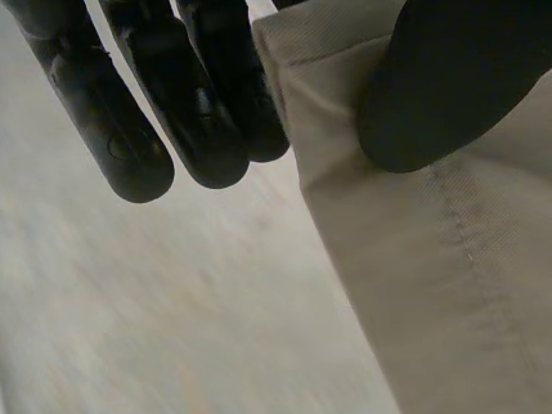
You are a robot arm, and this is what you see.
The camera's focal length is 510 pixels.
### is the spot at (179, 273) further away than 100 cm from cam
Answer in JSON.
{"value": false}

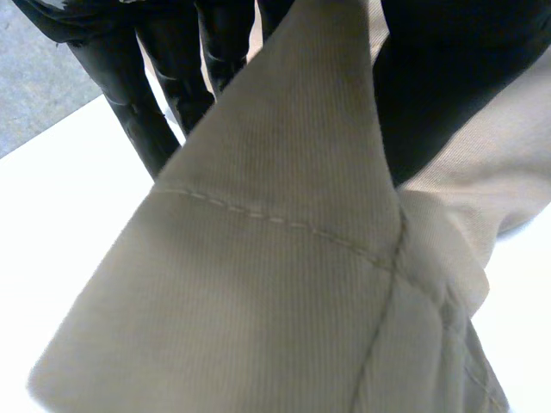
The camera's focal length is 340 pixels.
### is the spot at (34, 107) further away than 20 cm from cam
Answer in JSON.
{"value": true}

